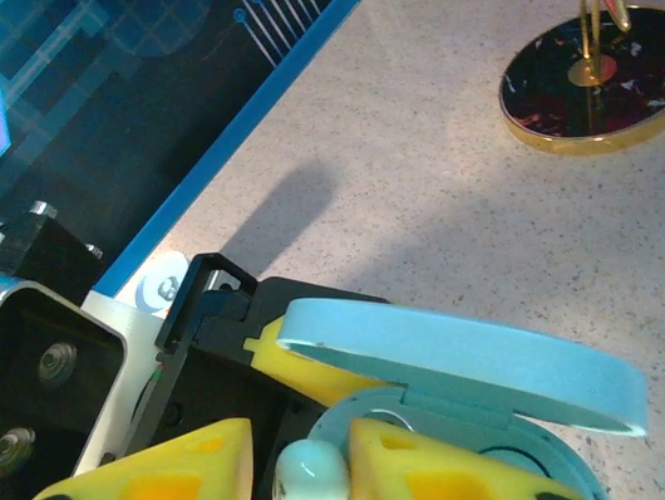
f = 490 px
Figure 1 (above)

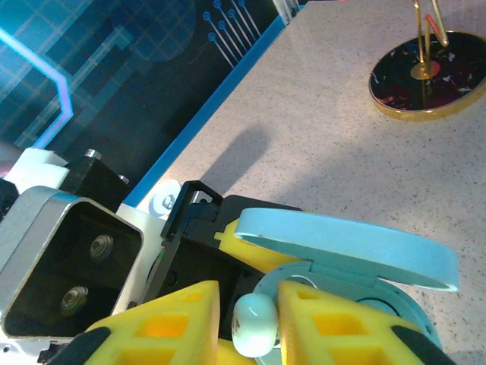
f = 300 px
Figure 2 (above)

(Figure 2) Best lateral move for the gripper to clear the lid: left.
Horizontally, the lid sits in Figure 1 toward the right.
